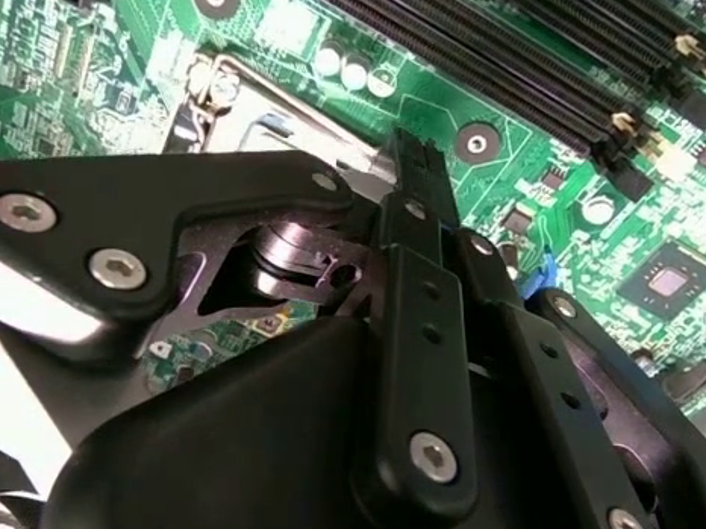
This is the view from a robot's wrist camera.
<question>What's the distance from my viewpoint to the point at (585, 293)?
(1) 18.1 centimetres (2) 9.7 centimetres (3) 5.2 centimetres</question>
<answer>(1)</answer>
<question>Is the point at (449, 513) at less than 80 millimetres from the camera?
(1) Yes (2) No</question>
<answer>(1)</answer>
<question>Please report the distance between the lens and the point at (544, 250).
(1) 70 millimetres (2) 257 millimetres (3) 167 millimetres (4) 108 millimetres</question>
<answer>(3)</answer>
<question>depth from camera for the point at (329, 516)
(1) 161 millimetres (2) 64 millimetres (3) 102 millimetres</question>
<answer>(2)</answer>
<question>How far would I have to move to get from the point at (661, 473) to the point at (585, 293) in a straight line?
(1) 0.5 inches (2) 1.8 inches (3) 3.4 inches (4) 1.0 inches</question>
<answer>(3)</answer>
